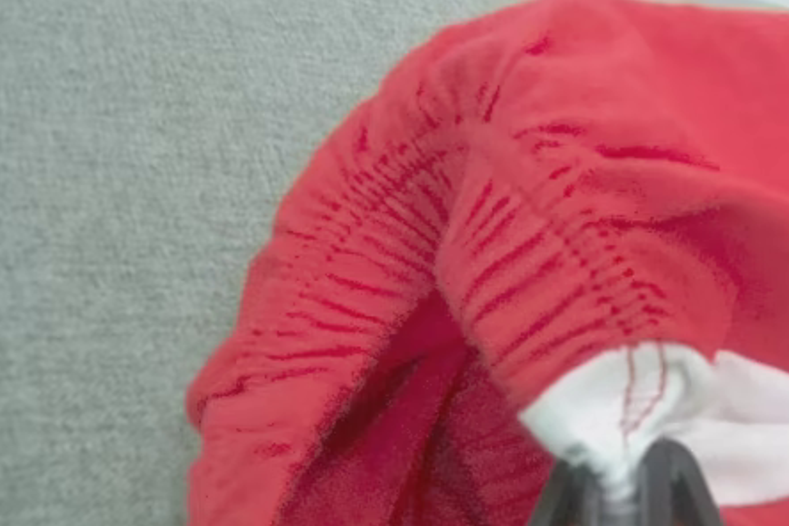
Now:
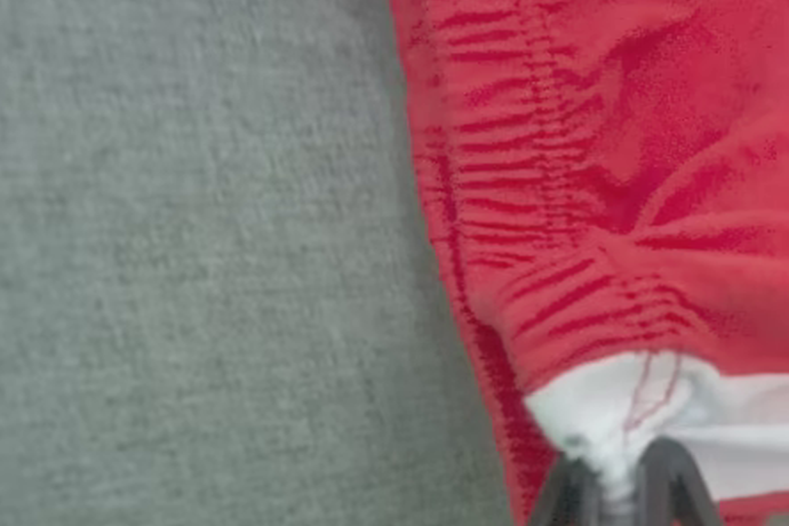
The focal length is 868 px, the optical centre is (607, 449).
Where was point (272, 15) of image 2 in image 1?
out of view
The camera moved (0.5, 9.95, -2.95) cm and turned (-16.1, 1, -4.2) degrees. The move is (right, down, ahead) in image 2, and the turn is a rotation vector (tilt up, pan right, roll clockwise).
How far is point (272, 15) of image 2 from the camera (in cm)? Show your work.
Same point in image 1: out of view, so can't triangulate
Depth by eye ≈ 14.5 cm
